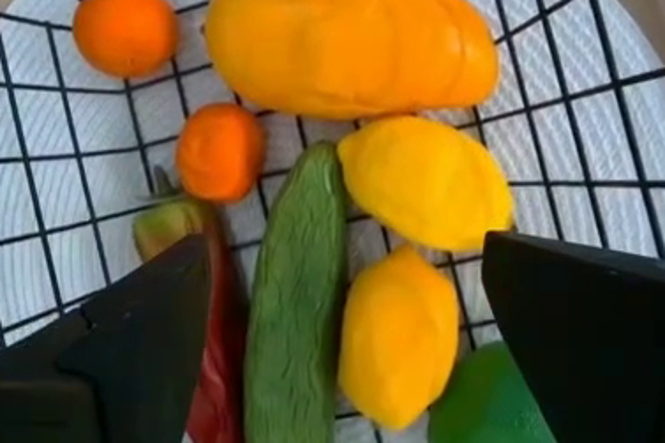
Quick question: the red chilli at x=216, y=367 or the orange mango at x=351, y=39, which is farther from the gripper's fingertips?
the red chilli
Hey, the place where the green cucumber at x=298, y=307 is: how would the red chilli at x=216, y=367 have to move to get there, in the camera's left/right, up/down and forward/back? Give it in cm.
right 3.5 cm, then up 2.8 cm, then back 1.1 cm
Which horizontal direction in the frame should the gripper slide to get away from the green pepper at x=482, y=413?
left
